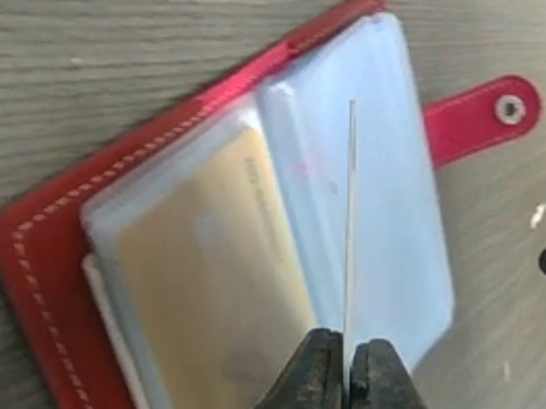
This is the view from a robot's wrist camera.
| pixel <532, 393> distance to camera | 0.399 m |
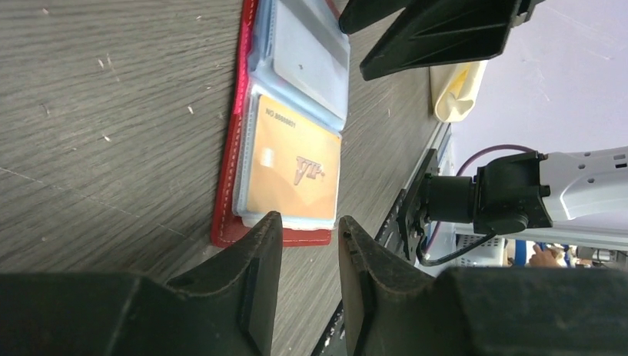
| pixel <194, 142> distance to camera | 0.131 m |
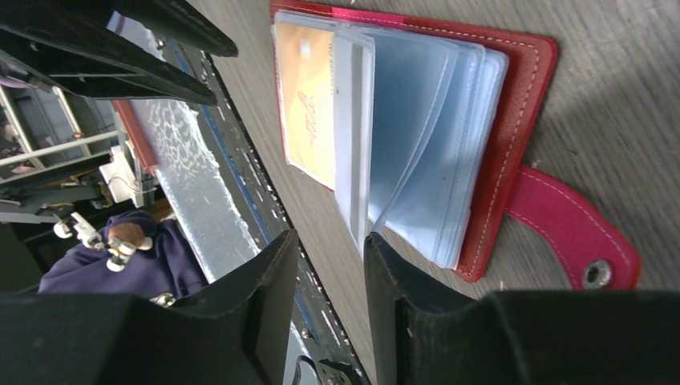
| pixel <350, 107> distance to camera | 0.138 m |
